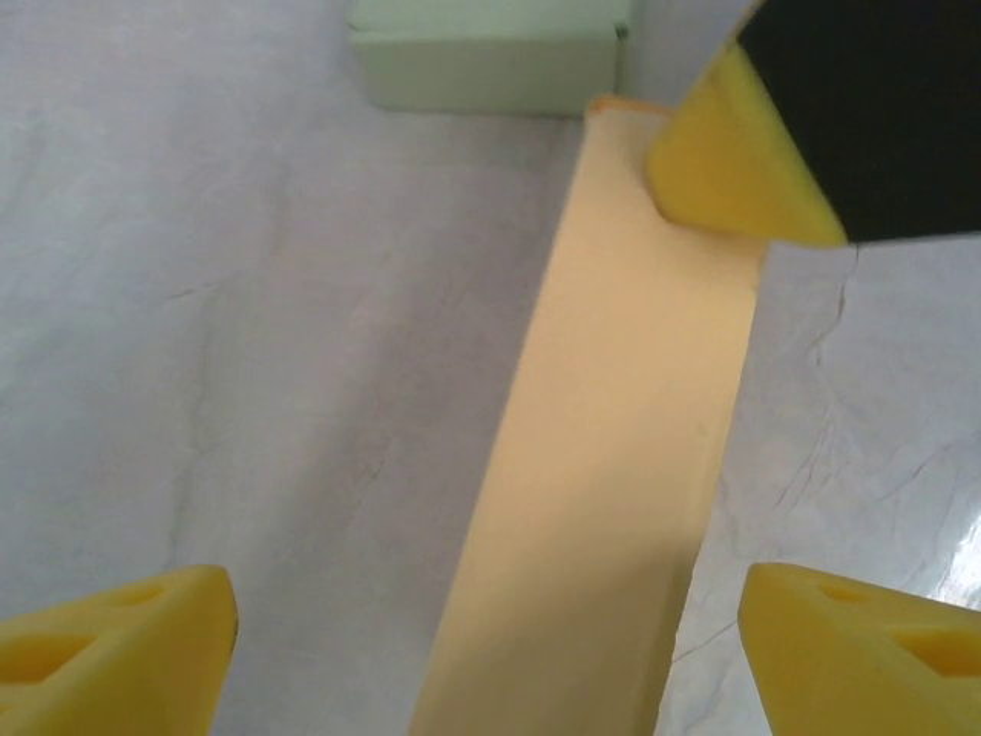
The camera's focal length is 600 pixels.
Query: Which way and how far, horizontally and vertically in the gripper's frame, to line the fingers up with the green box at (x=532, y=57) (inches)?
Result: 0.7 right; 3.1 up
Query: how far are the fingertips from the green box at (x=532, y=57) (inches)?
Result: 7.6
